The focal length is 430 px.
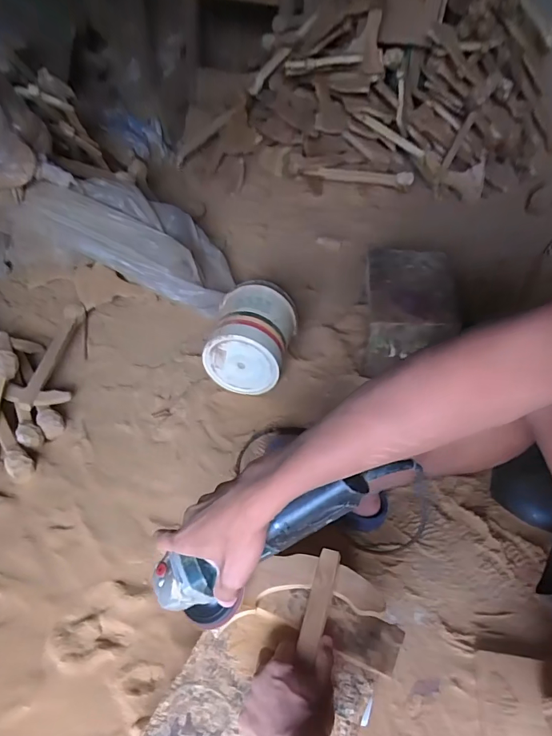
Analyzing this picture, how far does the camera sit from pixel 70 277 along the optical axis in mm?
1258

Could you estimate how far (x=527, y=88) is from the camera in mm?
1798

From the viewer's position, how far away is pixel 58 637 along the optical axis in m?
0.60

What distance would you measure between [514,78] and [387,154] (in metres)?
0.51

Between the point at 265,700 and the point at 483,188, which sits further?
the point at 483,188

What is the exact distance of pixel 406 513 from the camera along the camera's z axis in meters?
0.79

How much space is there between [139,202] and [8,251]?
40.7cm

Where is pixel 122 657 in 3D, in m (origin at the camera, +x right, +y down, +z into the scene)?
(-0.238, 0.453, 0.584)

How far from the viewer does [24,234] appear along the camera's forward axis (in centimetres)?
115.4

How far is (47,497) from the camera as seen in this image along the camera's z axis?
80.9 cm

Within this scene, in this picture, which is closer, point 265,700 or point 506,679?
point 265,700

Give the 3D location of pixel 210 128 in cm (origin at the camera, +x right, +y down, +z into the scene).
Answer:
(-23.6, -80.8, 182.8)

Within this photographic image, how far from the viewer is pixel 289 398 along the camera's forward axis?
1028mm

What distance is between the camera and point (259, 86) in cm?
172.6

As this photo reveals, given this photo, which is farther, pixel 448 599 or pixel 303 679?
pixel 448 599

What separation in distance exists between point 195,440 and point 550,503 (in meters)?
0.71

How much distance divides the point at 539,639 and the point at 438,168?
1.64m

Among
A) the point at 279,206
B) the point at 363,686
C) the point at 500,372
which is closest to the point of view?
the point at 500,372

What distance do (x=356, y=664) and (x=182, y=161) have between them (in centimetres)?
185.0

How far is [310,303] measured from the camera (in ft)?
4.42

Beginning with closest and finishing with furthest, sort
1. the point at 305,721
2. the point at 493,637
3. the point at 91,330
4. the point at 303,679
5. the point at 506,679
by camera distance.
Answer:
the point at 305,721 < the point at 303,679 < the point at 506,679 < the point at 493,637 < the point at 91,330

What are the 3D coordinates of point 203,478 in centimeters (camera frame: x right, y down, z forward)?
(-14.6, 23.7, 84.7)

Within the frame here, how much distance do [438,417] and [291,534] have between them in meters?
0.18
